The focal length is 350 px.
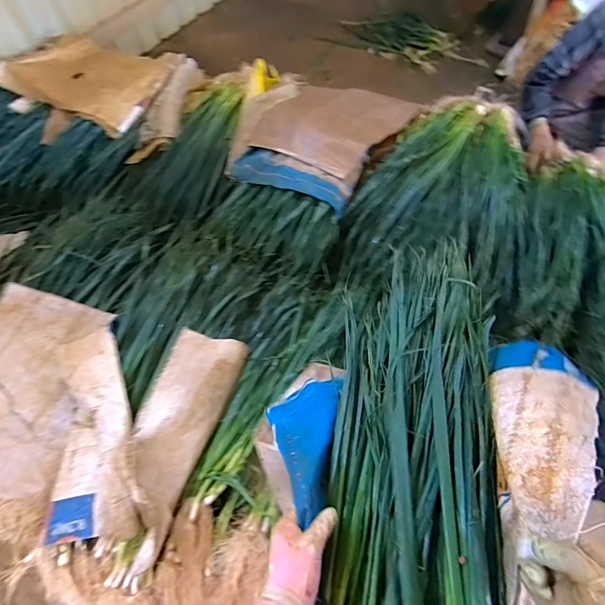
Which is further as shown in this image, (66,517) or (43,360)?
(43,360)

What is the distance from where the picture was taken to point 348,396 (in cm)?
59.0

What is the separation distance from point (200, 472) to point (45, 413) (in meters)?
0.405

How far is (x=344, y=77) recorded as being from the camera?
200.9 centimetres

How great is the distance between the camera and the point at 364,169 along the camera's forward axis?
1.245m

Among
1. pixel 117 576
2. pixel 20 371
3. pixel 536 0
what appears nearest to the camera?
pixel 117 576

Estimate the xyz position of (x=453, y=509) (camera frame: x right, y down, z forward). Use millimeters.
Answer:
(170, 232, 389)

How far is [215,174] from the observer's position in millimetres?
1339

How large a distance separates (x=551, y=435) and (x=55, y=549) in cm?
85.4

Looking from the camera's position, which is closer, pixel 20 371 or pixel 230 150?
pixel 20 371

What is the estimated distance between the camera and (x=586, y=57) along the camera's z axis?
118.1cm

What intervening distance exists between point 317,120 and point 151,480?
124.3 cm

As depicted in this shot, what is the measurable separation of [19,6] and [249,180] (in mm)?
1456

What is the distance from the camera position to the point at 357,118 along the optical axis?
1262 mm

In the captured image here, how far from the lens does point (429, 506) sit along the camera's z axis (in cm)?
40.3

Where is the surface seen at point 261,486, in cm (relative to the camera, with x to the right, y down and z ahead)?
(-8.8, 39.2, 74.2)

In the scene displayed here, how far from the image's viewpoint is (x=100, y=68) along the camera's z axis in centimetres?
152.1

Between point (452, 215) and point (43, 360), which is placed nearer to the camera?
point (43, 360)

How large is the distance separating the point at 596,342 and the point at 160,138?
1.693m

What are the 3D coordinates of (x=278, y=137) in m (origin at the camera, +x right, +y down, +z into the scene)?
(-0.089, -0.606, 1.276)

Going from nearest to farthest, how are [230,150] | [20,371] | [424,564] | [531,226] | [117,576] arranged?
1. [424,564]
2. [117,576]
3. [20,371]
4. [531,226]
5. [230,150]

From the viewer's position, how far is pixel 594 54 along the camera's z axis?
1165mm

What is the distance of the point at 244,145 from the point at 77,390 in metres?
0.983
